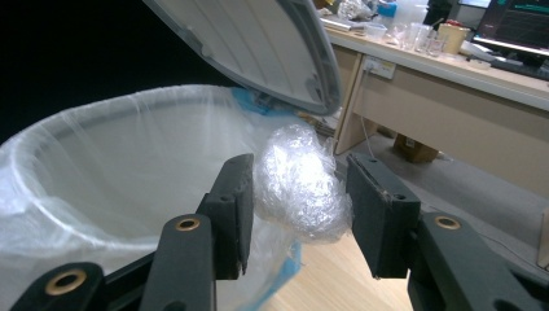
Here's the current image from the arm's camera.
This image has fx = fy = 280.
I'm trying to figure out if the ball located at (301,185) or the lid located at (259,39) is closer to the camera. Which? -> ball
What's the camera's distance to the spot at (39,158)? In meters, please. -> 0.197
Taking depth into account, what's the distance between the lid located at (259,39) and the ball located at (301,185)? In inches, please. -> 5.7
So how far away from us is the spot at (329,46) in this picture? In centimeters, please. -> 14.7
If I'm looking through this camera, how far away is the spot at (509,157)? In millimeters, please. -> 1209
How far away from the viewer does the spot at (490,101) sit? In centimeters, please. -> 118.0
